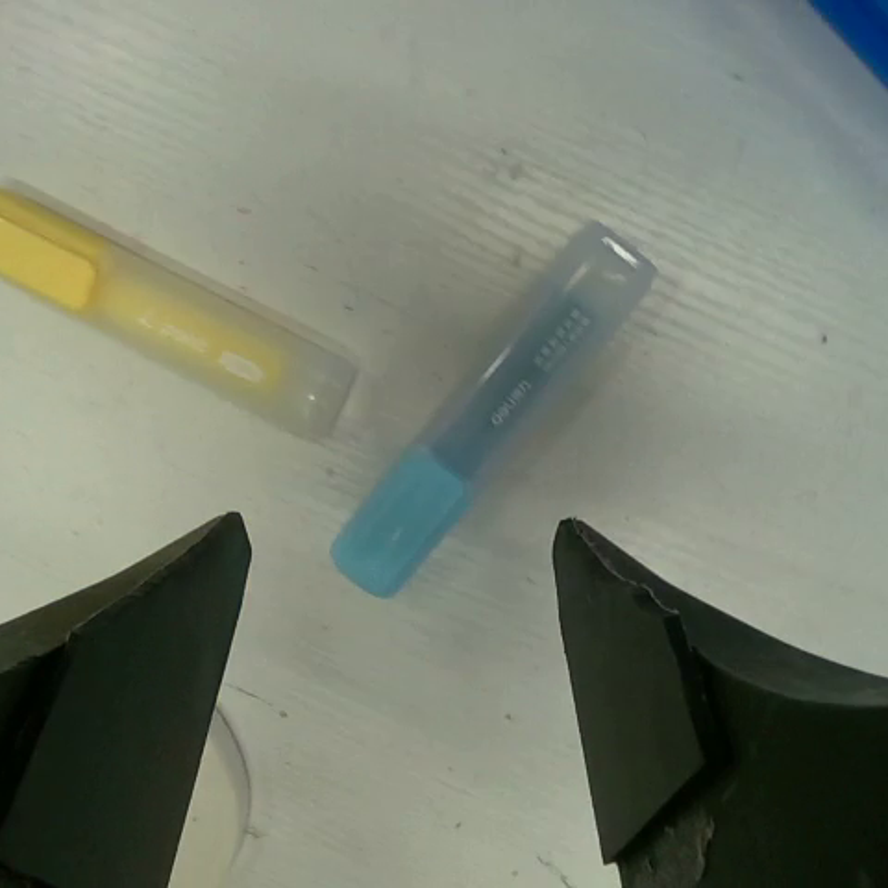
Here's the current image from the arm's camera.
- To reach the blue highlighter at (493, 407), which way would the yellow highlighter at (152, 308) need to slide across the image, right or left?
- Right.
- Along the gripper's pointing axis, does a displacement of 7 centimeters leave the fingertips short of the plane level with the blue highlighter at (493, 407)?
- No.
